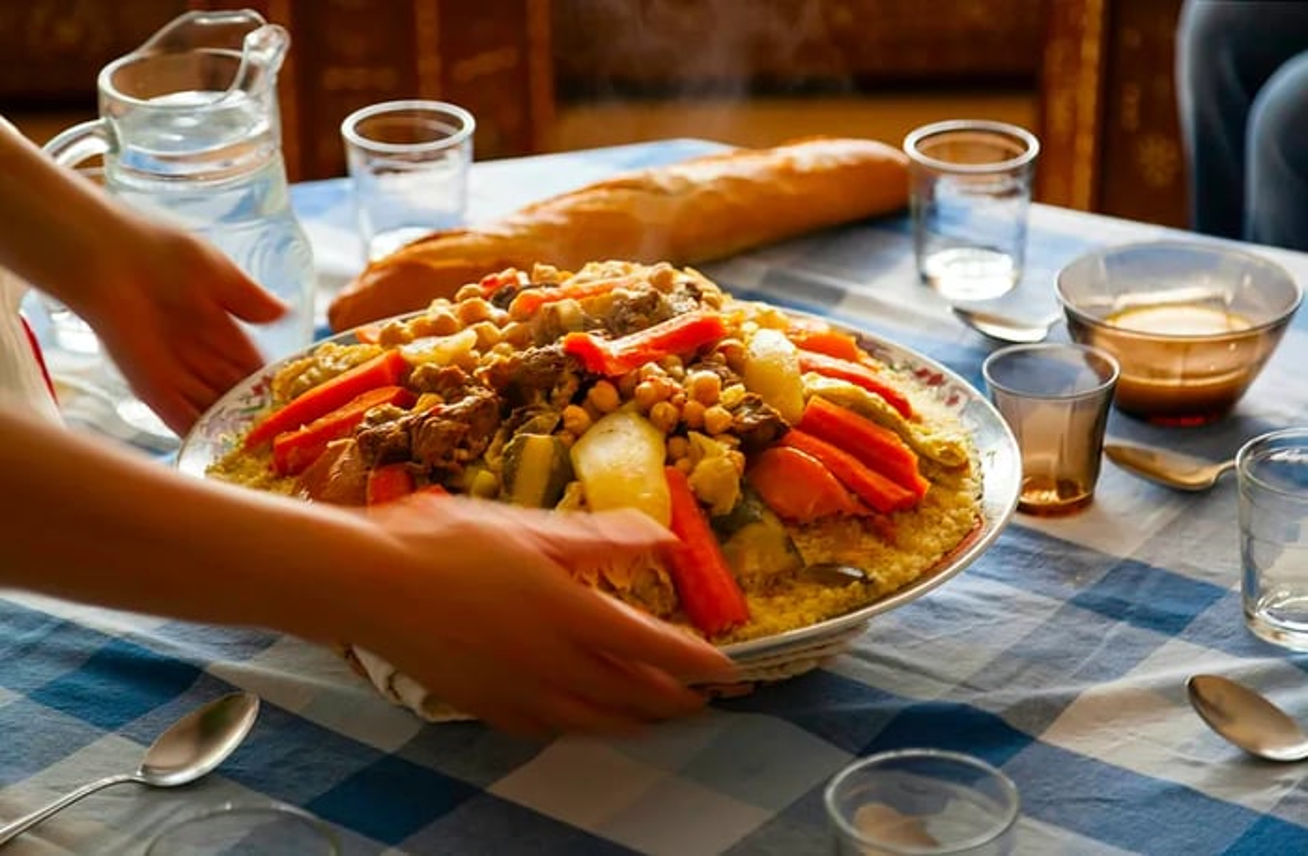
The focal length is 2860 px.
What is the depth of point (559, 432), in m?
1.277
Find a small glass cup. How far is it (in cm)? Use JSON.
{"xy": [970, 204], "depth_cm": 164.7}
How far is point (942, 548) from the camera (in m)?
1.276
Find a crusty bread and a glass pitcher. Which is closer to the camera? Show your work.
Crusty bread: at (647, 223), depth: about 165.9 cm
Glass pitcher: at (206, 152), depth: about 150.1 cm
Depths: 150.1 < 165.9
Closer to the camera: glass pitcher
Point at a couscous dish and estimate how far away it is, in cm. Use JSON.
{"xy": [639, 436], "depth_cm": 126.3}
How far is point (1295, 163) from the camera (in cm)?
196.0
